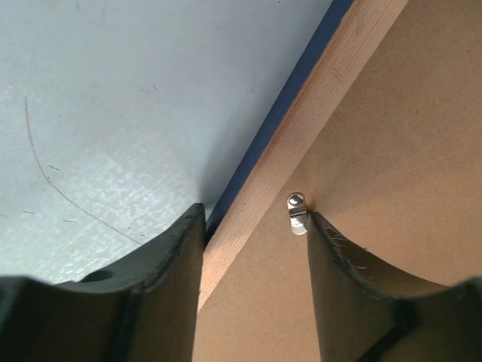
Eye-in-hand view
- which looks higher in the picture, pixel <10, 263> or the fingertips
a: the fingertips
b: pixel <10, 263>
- a
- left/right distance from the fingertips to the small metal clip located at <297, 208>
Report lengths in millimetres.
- 17mm right
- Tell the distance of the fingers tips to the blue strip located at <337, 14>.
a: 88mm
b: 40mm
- a
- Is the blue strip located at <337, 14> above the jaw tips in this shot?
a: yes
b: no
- a
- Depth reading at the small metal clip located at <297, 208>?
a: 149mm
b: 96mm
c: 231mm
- a
